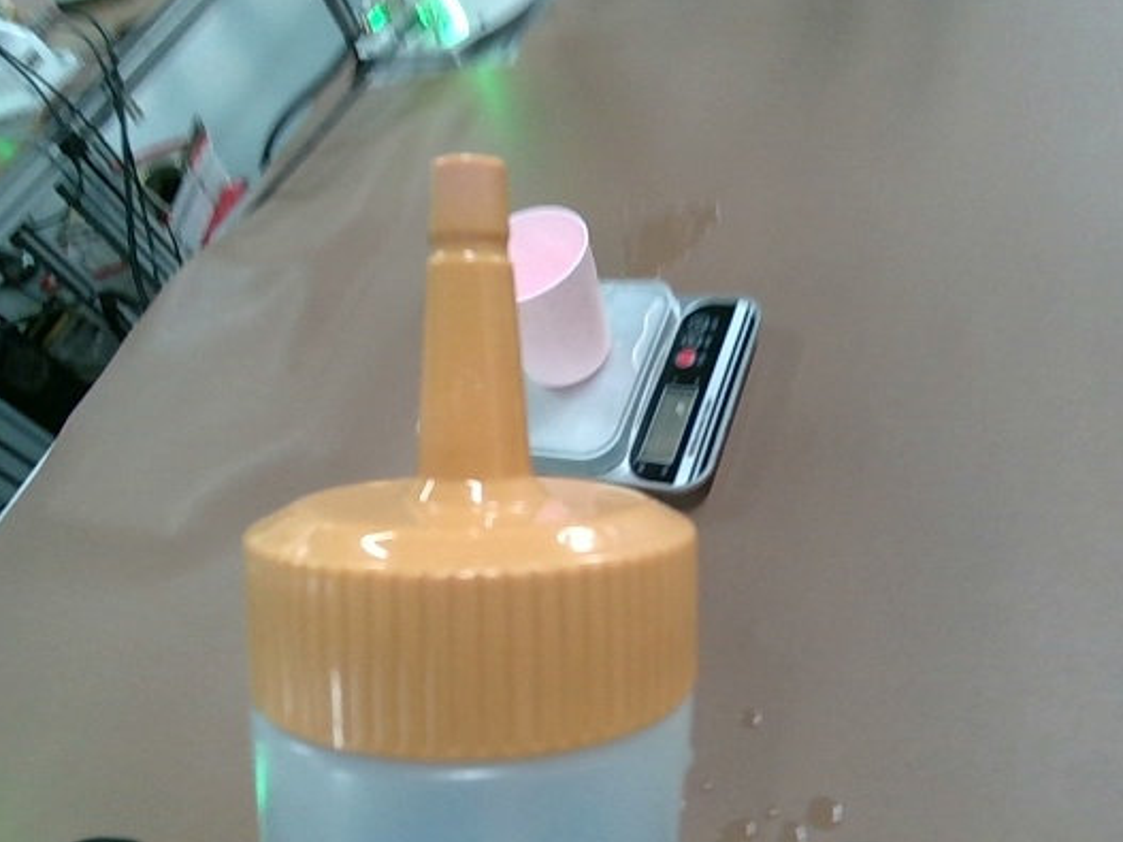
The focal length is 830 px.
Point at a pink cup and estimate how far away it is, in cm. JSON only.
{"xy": [559, 295], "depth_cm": 44.2}
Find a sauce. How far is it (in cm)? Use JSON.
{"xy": [474, 759], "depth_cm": 7.3}
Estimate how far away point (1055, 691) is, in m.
0.359
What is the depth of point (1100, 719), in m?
0.348
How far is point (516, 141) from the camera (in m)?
0.756
